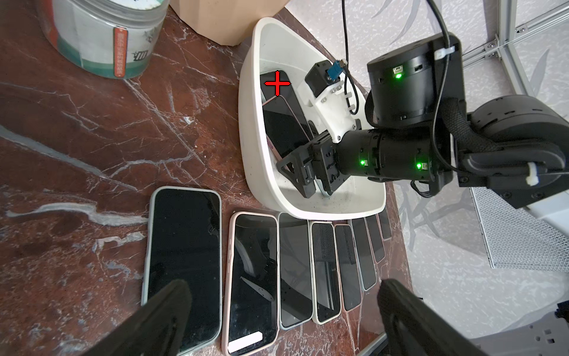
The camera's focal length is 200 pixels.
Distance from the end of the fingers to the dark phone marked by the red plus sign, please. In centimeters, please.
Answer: 33 centimetres
